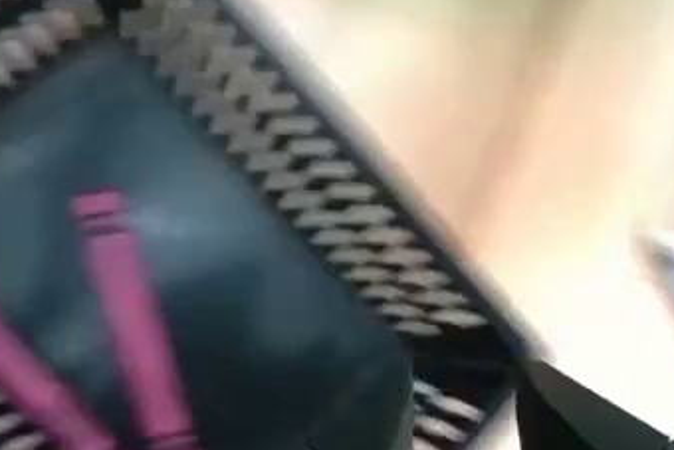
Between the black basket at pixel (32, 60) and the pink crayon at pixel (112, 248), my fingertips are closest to the pink crayon.
